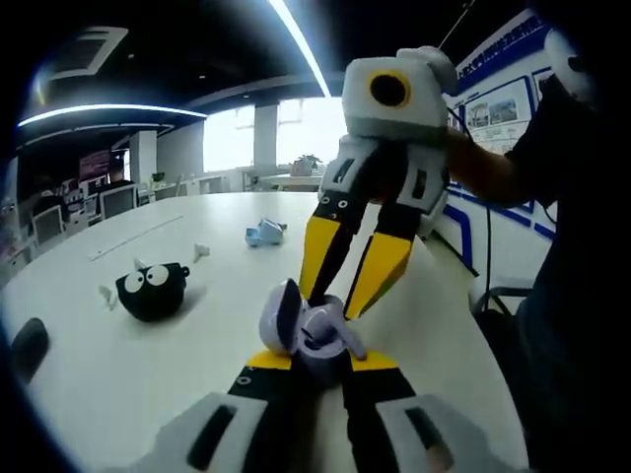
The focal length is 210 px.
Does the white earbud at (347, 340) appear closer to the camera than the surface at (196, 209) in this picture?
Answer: yep
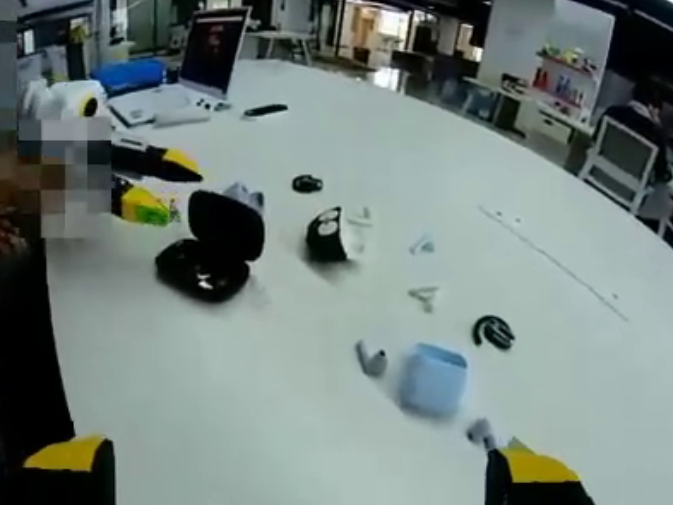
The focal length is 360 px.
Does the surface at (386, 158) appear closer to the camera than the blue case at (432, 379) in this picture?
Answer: nope
